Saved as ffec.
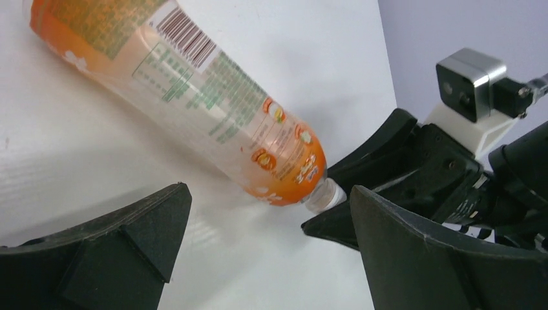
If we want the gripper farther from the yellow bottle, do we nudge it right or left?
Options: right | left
right
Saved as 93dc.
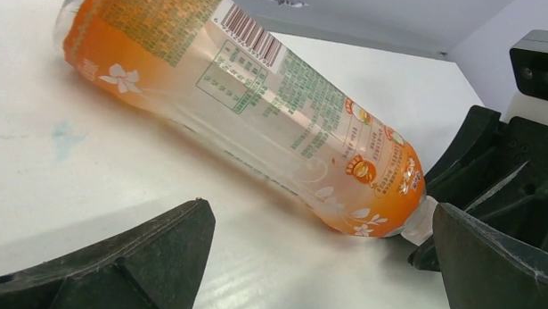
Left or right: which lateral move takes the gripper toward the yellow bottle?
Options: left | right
left
